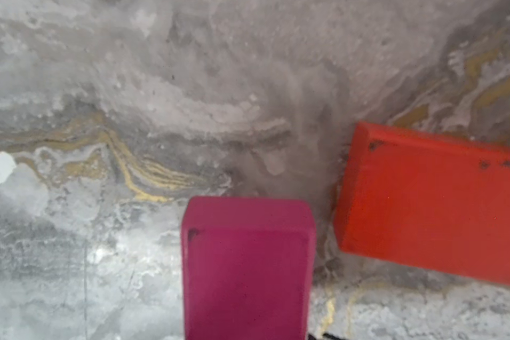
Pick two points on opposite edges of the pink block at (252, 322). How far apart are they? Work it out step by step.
Actual size ≈ 2.7 cm
Edge pixels: (184, 319), (306, 326)
Size in pixels = sqrt((306 - 184)^2 + (326 - 319)^2) = 122 px
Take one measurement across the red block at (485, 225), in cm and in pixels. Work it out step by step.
Actual size ≈ 2.9 cm
Edge pixels: (476, 277), (500, 147)
Size in pixels = sqrt((500 - 476)^2 + (277 - 147)^2) = 132 px
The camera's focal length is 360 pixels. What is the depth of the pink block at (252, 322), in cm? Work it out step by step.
Distance = focal length * actual size / size in pixels = 360 * 2.7 / 122 = 8.0 cm
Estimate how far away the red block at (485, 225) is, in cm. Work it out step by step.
Distance = focal length * actual size / size in pixels = 360 * 2.9 / 132 = 7.9 cm
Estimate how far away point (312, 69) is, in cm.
9.1
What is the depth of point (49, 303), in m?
0.121
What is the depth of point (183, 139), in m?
0.100
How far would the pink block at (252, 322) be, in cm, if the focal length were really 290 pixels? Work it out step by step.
Distance = focal length * actual size / size in pixels = 290 * 2.7 / 122 = 6.4 cm
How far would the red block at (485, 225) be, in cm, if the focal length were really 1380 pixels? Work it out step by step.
Distance = focal length * actual size / size in pixels = 1380 * 2.9 / 132 = 30.3 cm
